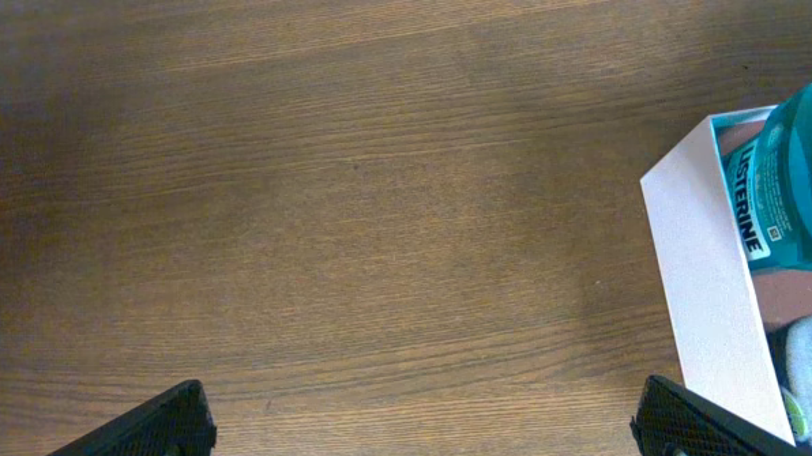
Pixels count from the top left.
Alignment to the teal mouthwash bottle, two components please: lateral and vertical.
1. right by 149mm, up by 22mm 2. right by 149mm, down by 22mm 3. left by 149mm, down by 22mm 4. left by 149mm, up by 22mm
1.

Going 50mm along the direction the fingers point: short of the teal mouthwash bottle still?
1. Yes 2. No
1.

